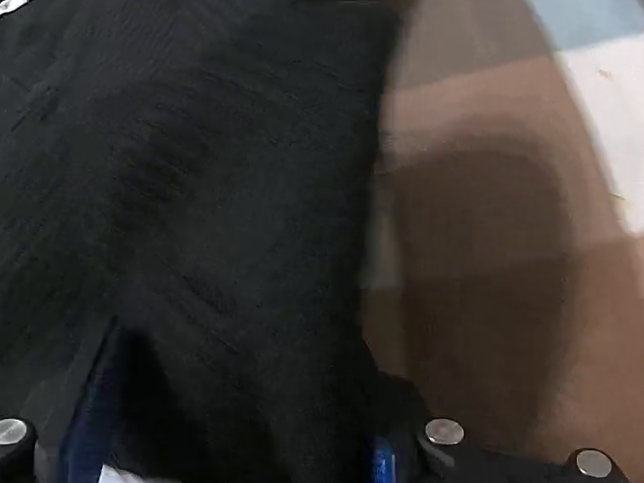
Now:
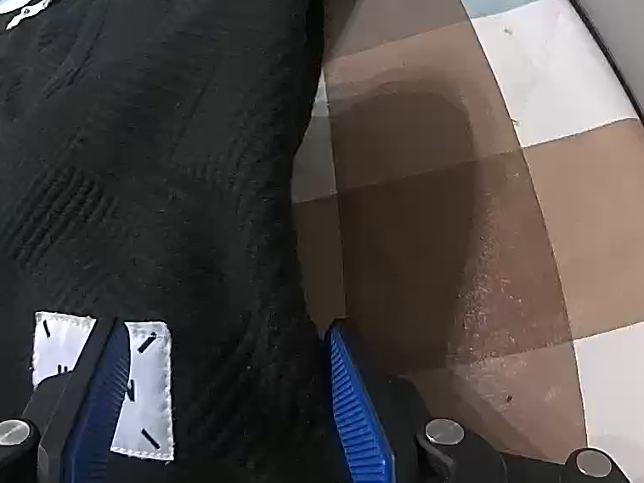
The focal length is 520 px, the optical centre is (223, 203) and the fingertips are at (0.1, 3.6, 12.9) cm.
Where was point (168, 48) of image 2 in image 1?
[177, 67]
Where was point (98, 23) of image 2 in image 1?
[87, 26]
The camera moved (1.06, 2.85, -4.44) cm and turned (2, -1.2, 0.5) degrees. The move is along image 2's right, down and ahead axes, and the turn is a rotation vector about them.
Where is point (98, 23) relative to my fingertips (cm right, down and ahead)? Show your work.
Match in image 1: (87, 26)
Lens distortion: too large to triangulate
Depth ≈ 29.0 cm
Right of the camera ≈ -7.4 cm
Down from the camera ≈ -10.7 cm
From the fingertips = (right, down, depth) - fingertips = (-7.4, -10.7, 29.0) - (0.1, 3.6, 12.9) = (-7.5, -14.3, 16.1) cm
Between the fingers? no
